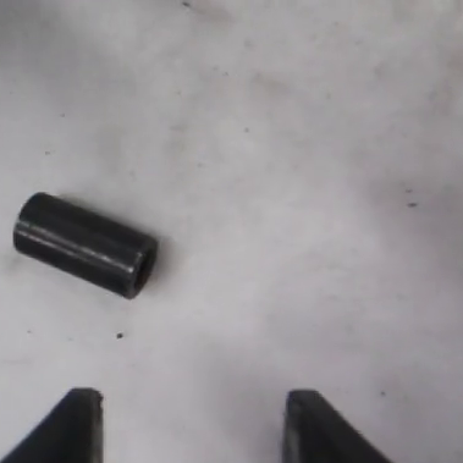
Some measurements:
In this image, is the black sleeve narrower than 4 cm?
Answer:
yes
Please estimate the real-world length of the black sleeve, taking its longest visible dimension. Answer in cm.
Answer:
3.7
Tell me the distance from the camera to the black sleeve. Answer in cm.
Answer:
15.0
